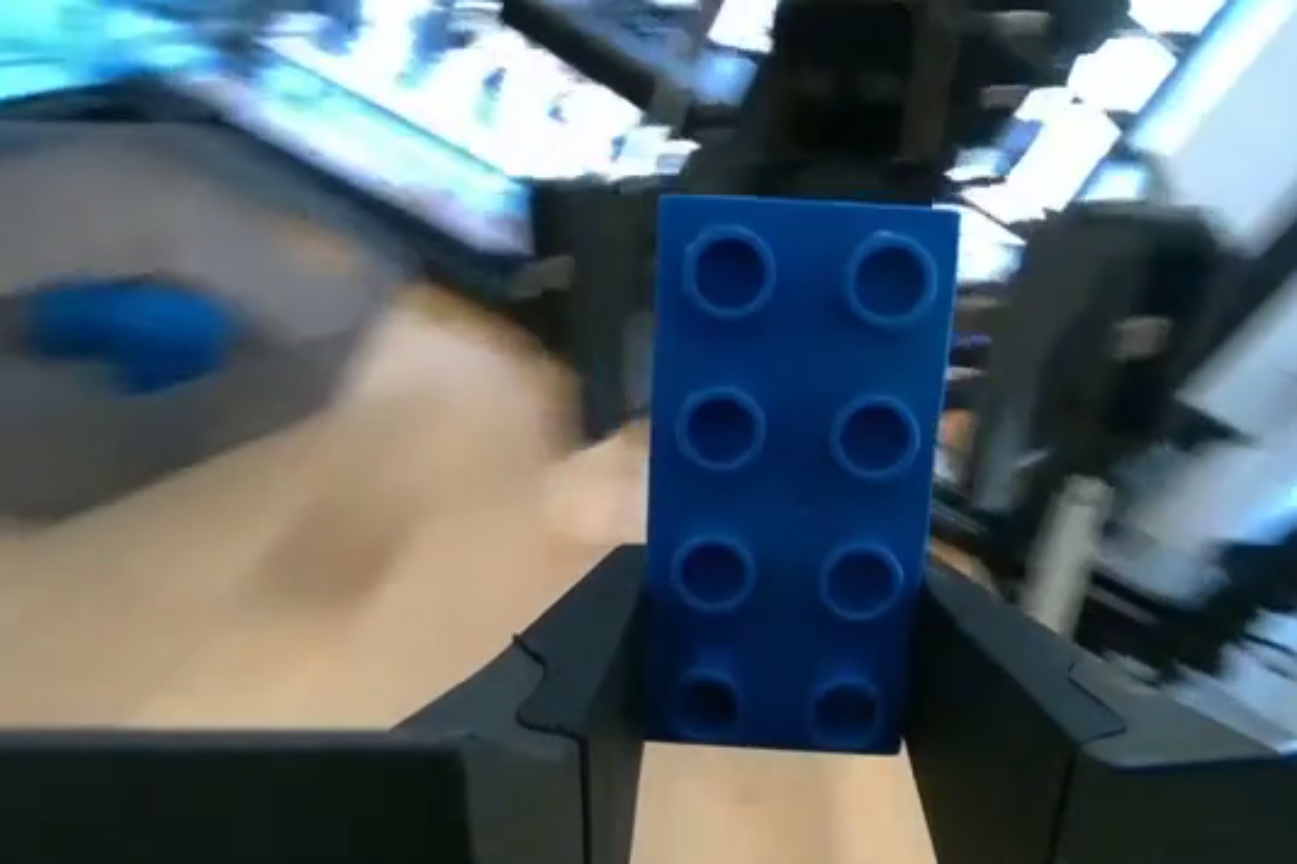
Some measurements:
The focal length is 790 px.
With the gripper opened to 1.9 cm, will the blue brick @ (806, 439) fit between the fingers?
no

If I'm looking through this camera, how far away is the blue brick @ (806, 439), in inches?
approximately 3.5 in

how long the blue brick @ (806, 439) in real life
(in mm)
approximately 63 mm

